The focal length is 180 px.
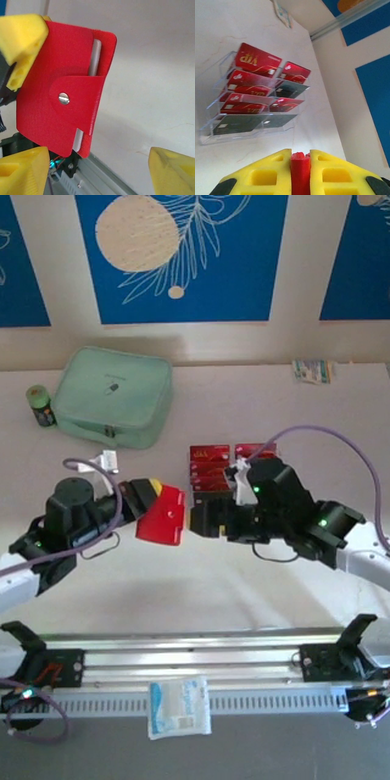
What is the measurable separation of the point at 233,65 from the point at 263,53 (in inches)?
1.97

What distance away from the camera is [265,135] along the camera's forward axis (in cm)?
35.8

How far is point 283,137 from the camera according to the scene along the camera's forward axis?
40.4 centimetres

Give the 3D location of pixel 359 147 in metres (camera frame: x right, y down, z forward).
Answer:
(0.276, 0.203, 0.706)

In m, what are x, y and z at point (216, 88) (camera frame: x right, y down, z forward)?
(-0.131, -0.015, 0.304)

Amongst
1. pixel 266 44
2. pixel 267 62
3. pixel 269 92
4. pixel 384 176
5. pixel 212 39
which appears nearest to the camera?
pixel 267 62

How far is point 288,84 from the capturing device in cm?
32.5

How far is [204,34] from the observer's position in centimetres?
32.2

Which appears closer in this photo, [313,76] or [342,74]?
[313,76]

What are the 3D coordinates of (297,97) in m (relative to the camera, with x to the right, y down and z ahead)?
(0.016, 0.000, 0.520)

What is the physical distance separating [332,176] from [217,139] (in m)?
0.246

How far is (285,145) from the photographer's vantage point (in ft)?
1.309

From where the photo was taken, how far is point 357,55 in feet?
2.453

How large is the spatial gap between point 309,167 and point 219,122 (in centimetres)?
20.9

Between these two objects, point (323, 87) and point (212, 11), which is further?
point (323, 87)

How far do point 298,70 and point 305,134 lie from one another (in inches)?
8.46

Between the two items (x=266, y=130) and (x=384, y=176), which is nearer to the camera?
(x=266, y=130)

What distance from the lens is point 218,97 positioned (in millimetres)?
237

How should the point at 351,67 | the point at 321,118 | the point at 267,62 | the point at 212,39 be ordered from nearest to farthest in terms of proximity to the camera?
the point at 267,62, the point at 212,39, the point at 321,118, the point at 351,67

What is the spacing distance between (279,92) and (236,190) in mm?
279

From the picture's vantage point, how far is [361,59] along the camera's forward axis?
73.5 centimetres

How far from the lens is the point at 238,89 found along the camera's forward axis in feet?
0.827

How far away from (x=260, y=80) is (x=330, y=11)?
0.617 metres
